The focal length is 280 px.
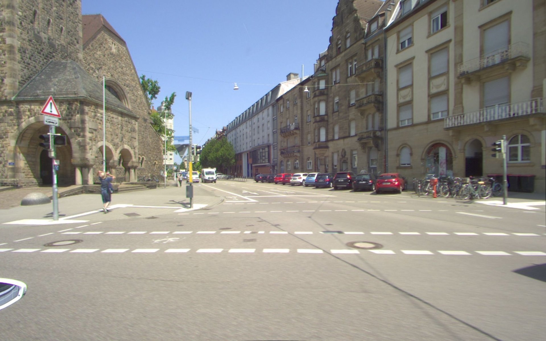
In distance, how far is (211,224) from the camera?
9.38 meters

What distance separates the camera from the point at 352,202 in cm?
1594

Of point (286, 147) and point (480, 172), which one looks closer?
point (480, 172)

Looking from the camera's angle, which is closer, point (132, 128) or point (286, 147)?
point (132, 128)

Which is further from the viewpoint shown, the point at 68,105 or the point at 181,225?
the point at 68,105

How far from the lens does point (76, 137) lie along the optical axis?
2027cm

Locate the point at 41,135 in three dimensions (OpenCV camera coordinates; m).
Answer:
(-18.57, -3.11, 22.36)

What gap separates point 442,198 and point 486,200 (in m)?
2.36

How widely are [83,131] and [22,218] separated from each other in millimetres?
10834

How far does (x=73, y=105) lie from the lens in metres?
20.2

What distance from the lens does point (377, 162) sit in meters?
31.3

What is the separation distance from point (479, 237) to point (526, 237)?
1.01m

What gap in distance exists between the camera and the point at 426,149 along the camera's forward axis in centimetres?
2431

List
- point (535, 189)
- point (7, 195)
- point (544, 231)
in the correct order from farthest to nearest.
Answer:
1. point (7, 195)
2. point (535, 189)
3. point (544, 231)

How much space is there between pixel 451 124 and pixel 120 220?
22.9m

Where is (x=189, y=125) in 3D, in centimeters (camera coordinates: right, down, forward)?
(-438, -253, 1462)

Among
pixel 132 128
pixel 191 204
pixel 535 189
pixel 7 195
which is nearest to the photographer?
pixel 191 204

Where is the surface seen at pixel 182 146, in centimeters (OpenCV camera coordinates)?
(-483, -149, 1486)

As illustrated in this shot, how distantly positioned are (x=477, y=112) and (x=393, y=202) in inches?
424

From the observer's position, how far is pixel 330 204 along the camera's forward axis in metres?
15.0

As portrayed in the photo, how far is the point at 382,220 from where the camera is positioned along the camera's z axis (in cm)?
969

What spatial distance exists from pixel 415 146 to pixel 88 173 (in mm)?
27148

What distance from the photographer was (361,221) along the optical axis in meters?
9.48
